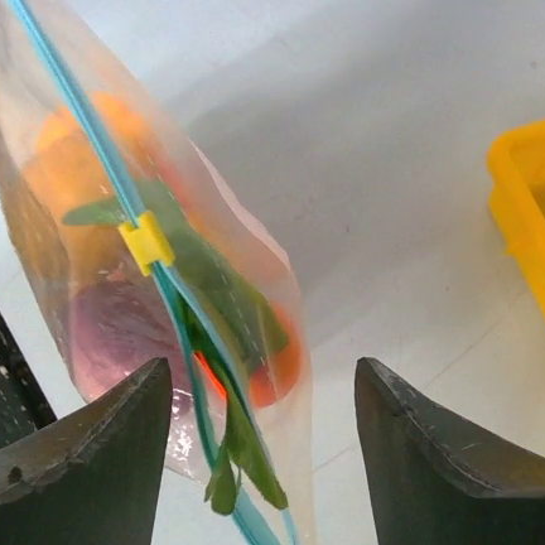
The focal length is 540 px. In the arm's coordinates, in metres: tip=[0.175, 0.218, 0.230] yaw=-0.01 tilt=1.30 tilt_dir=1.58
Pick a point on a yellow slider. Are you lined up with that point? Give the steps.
Yellow slider: pixel (145, 242)
Spot straight below the gripper: (294, 464)
Offset right in the picture ≈ -0.028 m
Offset up in the picture ≈ 0.027 m
Picture right, in the arm's axes = (cos(yaw), sin(yaw)) = (cos(-0.01), sin(-0.01)) = (1.000, -0.010)
Picture up, in the arm's axes = (-sin(yaw), cos(yaw)) = (0.010, 1.000)
Move = offset right * picture right + offset up * picture up = -0.028 * (1.000, -0.010) + 0.027 * (0.010, 1.000) = (-0.028, 0.027) m
Goal = tip + move = (0.175, 0.218) + (-0.028, 0.027) = (0.147, 0.245) m
Length of the move = sqrt((-0.028)^2 + 0.027^2) = 0.039 m
Lined up (within 0.02 m)? 0.039 >= 0.02, so no
